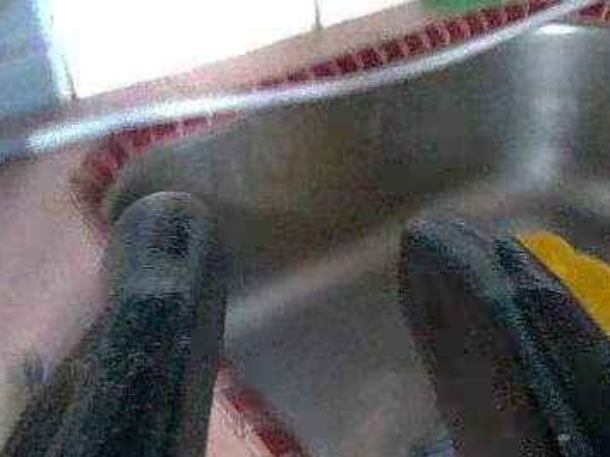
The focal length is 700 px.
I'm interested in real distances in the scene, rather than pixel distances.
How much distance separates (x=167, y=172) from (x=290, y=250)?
0.114 meters

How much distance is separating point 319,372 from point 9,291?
0.701ft

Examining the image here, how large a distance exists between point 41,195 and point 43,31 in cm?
13.6

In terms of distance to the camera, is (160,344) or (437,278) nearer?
(160,344)

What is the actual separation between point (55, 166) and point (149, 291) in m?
0.306

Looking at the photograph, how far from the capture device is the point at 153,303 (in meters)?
0.071

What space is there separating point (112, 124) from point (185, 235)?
313 millimetres

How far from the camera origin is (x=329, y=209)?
474 mm

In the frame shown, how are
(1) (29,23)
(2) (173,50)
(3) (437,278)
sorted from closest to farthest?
(3) (437,278)
(1) (29,23)
(2) (173,50)

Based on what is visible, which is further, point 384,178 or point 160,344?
point 384,178

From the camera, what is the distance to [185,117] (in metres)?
0.396

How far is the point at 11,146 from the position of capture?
362 millimetres

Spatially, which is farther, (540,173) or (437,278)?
(540,173)

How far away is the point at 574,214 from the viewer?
0.547m

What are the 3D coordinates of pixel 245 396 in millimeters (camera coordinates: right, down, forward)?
(-19, 52, 217)

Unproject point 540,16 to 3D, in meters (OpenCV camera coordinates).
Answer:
(0.170, -0.154, 0.510)

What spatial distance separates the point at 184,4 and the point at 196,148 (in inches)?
4.78

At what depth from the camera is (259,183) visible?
1.417ft

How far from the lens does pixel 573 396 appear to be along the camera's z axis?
0.065m

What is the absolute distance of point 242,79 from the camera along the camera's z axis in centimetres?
44.7

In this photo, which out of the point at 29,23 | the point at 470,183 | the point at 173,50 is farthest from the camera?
the point at 470,183

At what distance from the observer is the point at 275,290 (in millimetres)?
461

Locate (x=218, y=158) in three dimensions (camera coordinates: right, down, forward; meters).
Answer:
(-0.051, -0.041, 0.408)
